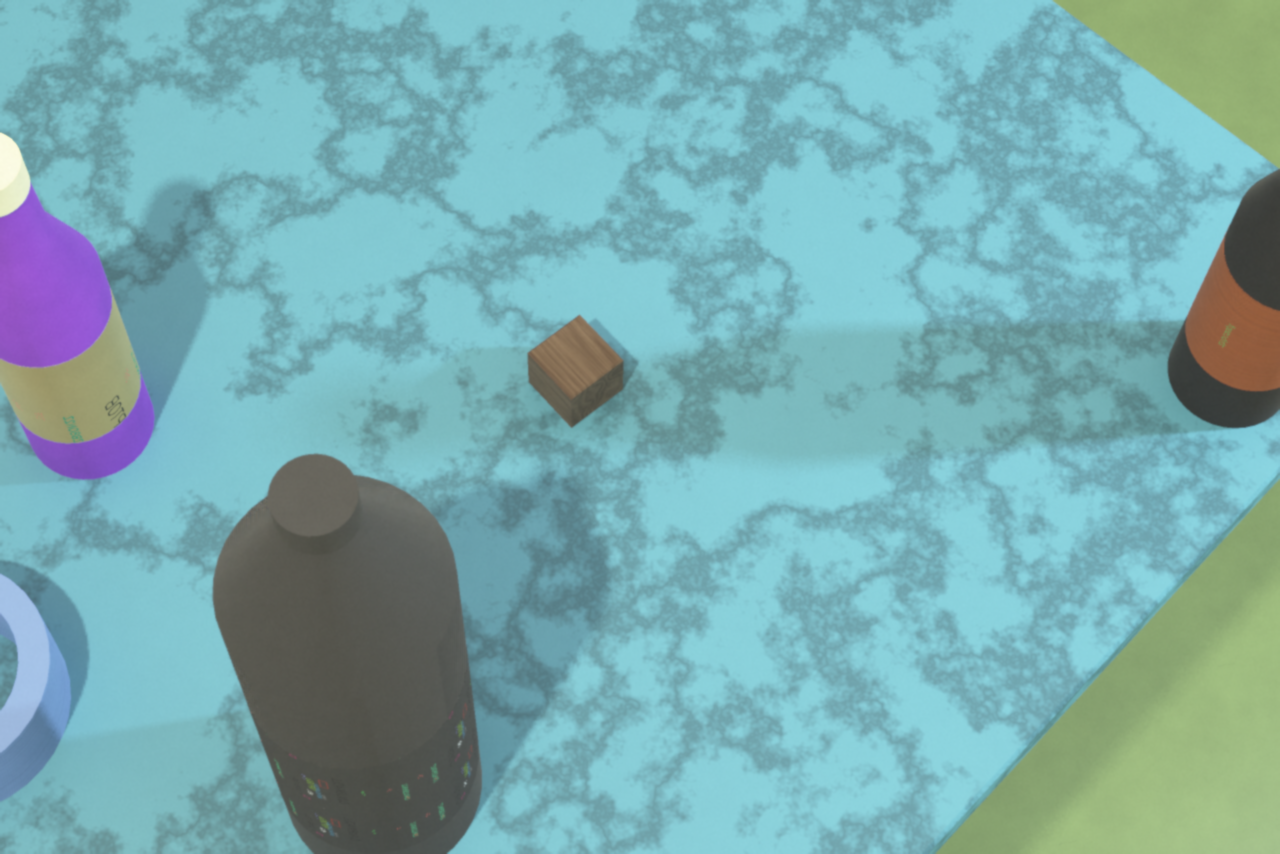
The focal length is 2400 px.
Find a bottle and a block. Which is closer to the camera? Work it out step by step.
Bottle: pixel (353, 660), depth: about 83.3 cm
Block: pixel (575, 371), depth: about 112.7 cm
Depths: 83.3 < 112.7
Answer: bottle
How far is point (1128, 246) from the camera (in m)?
1.201
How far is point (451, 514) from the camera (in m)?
1.129
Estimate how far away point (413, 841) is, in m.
1.013
